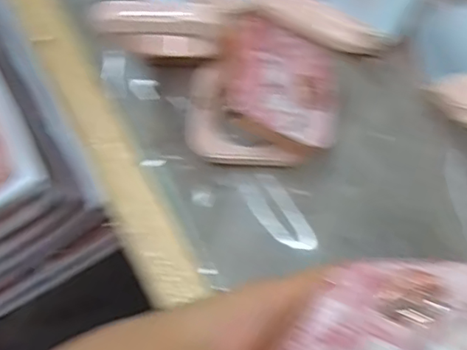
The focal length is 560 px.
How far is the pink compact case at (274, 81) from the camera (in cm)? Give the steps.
Opposite edges: (279, 26), (279, 143)
True size ≈ 7.1 cm
Apparent size = 143 - 26 = 117 px
Distance from the camera = focal length · true size / apparent size = 560 · 7.1 / 117 = 34.0 cm
